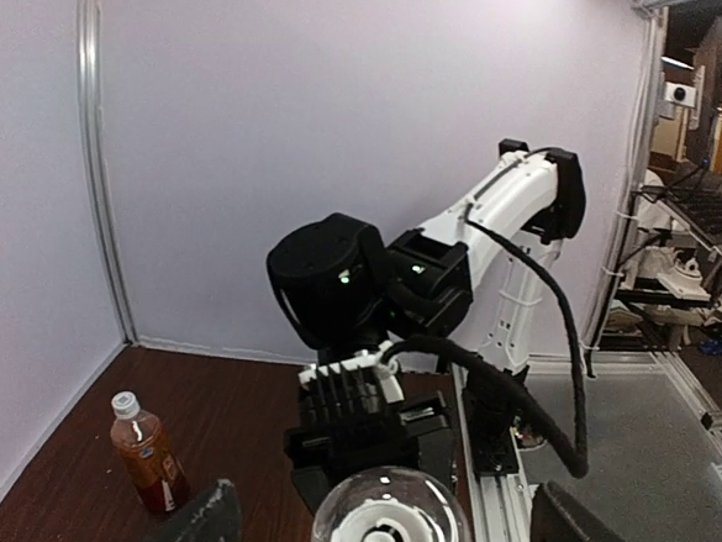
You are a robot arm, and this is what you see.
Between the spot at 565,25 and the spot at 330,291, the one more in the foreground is the spot at 330,291.
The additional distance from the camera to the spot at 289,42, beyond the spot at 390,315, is 30.7 centimetres.
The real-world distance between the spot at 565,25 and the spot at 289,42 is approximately 45.6 centimetres.
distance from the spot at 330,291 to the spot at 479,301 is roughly 59.3 centimetres
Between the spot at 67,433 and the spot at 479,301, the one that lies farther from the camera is the spot at 479,301.
